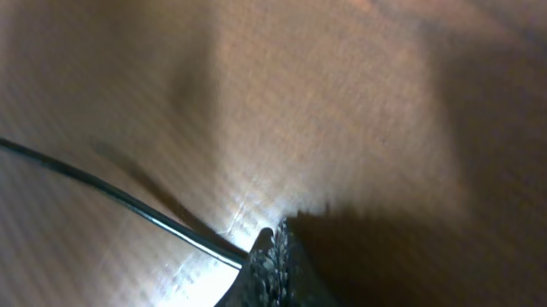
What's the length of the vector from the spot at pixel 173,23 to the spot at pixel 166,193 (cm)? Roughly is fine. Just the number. 7
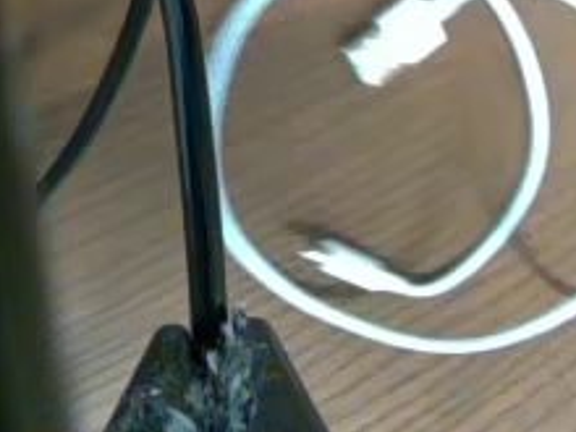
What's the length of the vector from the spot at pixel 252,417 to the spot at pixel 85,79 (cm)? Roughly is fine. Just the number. 14
